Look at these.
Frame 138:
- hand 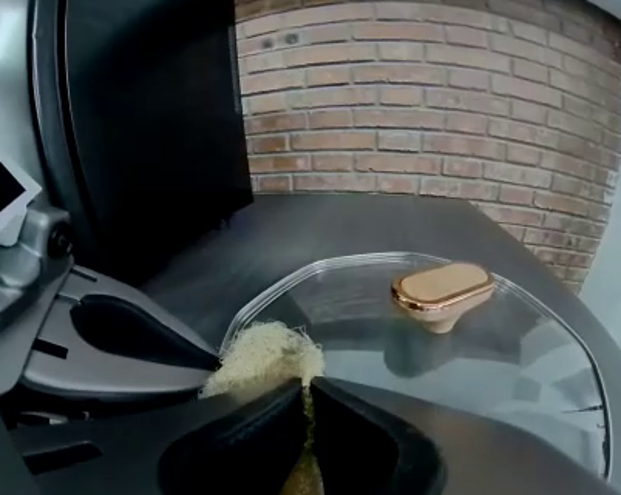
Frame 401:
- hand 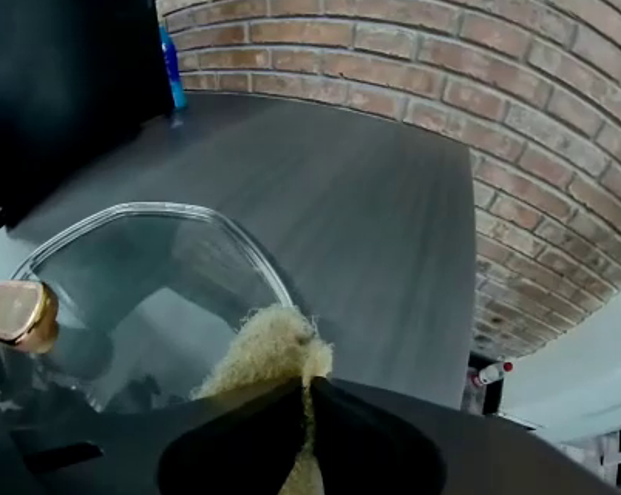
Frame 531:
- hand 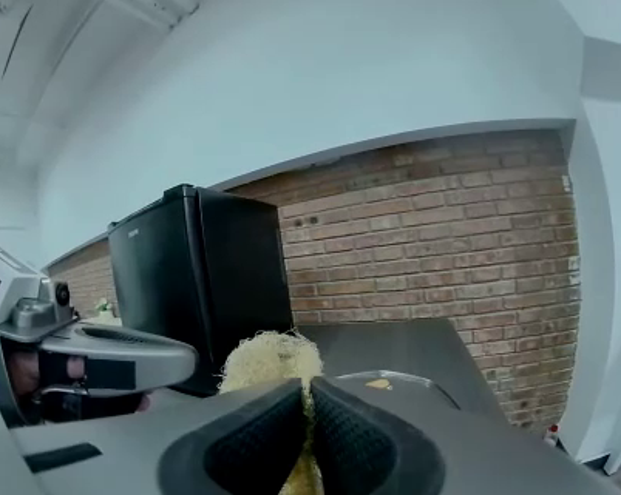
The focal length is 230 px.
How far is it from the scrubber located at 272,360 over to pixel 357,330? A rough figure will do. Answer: 0.77 m
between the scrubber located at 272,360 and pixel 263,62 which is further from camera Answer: pixel 263,62
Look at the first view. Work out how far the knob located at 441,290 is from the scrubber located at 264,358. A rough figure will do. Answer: 0.11 m
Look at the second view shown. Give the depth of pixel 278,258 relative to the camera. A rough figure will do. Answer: 0.18 m
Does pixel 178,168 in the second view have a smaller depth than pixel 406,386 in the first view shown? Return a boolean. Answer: false
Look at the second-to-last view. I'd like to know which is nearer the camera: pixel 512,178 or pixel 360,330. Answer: pixel 360,330
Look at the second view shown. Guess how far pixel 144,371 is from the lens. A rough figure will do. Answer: 0.11 m
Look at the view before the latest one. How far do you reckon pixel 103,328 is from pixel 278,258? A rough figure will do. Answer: 0.14 m
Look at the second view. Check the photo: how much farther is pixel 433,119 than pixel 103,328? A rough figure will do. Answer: 0.27 m
